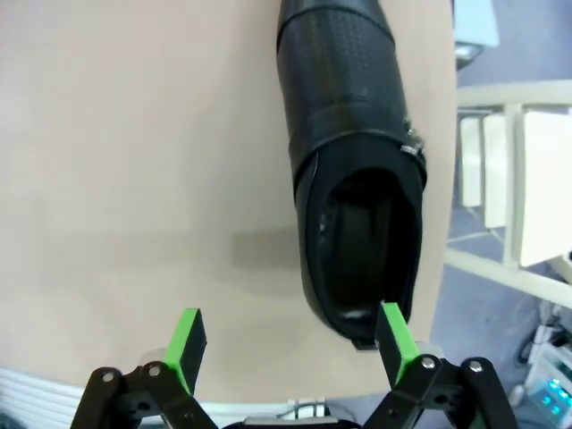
**Question:** Is the spot at (401,67) more than 50 cm from where the picture was taken? Yes or no?
**Answer:** no

**Question:** Looking at this photo, is the shoe at (353,134) or the spot at (285,399) farther from where the picture was taken?
**Answer:** the spot at (285,399)

**Question:** From the camera, how far is the spot at (234,63) (centimetres)?
**Answer:** 21.7 cm

